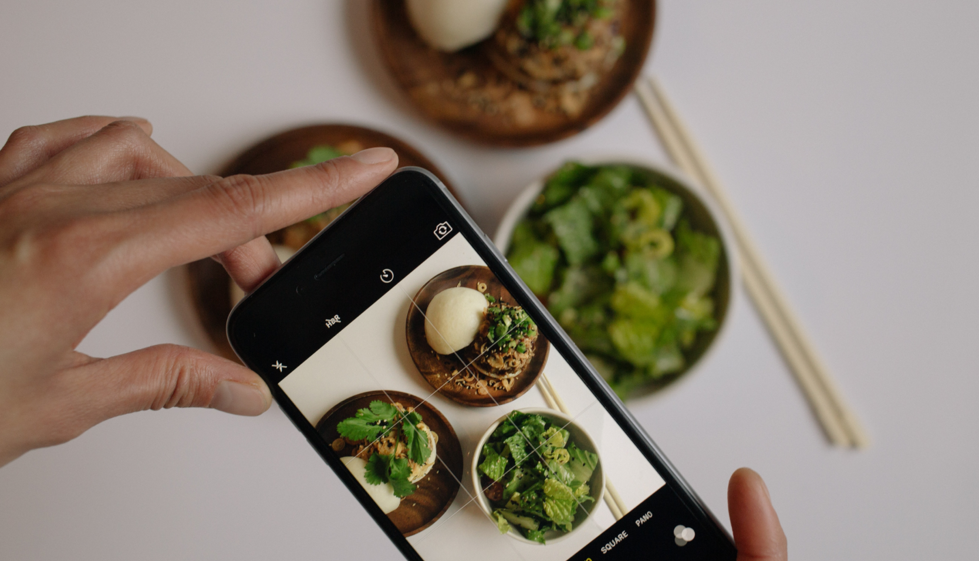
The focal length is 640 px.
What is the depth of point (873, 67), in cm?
33.3
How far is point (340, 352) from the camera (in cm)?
18.1
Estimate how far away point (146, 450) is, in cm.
29.7
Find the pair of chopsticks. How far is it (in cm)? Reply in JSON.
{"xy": [759, 276], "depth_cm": 31.1}
